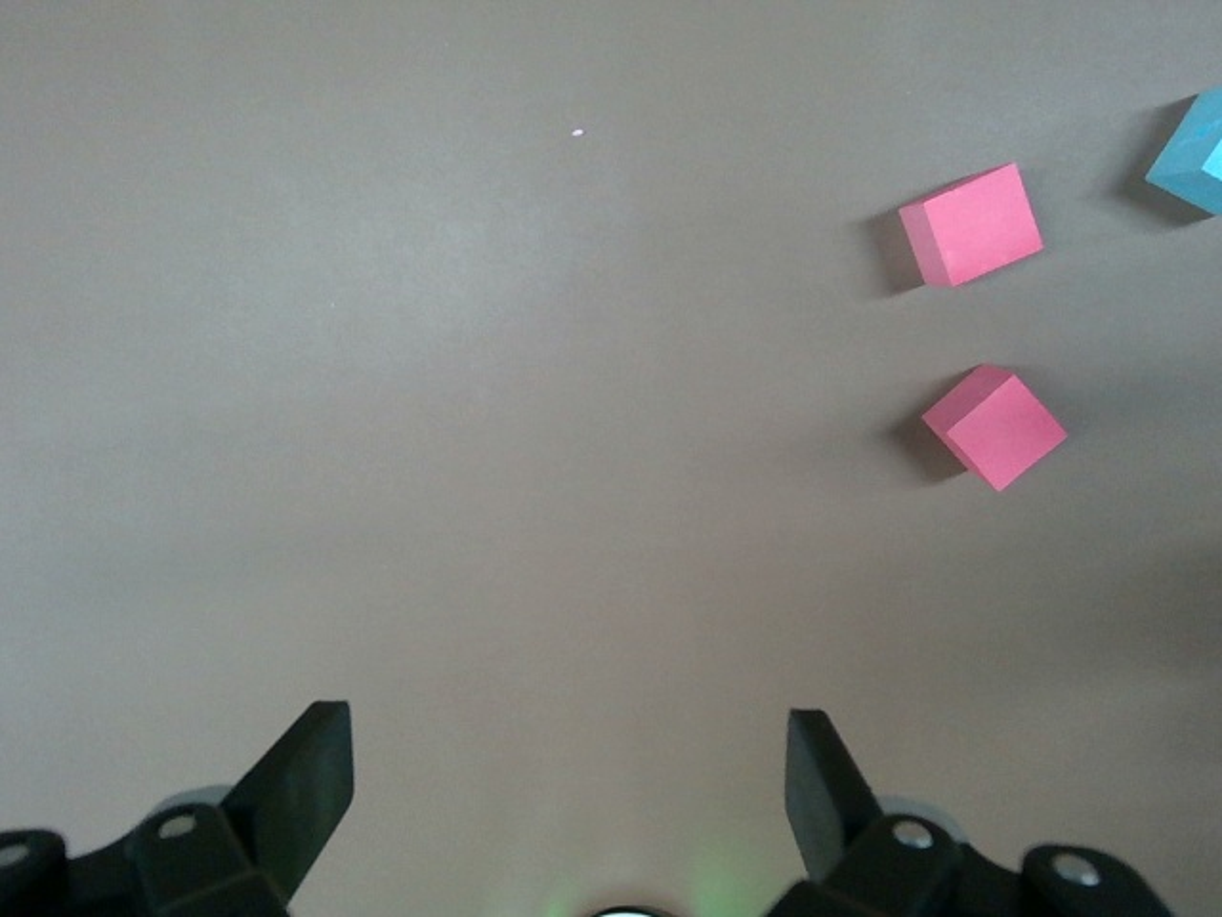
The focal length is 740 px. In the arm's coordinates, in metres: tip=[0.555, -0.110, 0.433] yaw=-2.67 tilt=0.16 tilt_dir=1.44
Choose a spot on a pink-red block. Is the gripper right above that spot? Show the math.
Pink-red block: pixel (990, 421)
Going straight down, the gripper lands at: (654, 423)
Gap right in the picture ≈ 0.234 m
Gap up in the picture ≈ 0.011 m
Picture right, in the arm's axes = (cos(yaw), sin(yaw)) = (cos(-2.67), sin(-2.67)) = (-0.891, -0.454)
Picture up, in the arm's axes = (-sin(yaw), cos(yaw)) = (0.454, -0.891)
Move = gap right × picture right + gap up × picture up = 0.234 × (-0.891, -0.454) + 0.011 × (0.454, -0.891) = (-0.204, -0.116) m
Target = tip + move = (0.555, -0.110) + (-0.204, -0.116) = (0.351, -0.226) m
Distance to move = √((-0.204)² + (-0.116)²) = 0.235 m
Lined up (within 0.02 m)? 0.235 ≥ 0.02, so no
